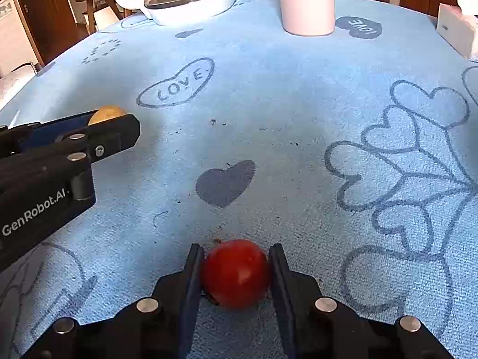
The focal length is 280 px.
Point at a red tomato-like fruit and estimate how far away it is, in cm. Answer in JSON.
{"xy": [236, 278], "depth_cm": 10.4}
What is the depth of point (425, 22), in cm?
28.8
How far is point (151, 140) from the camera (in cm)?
19.8
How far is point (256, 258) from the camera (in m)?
0.110
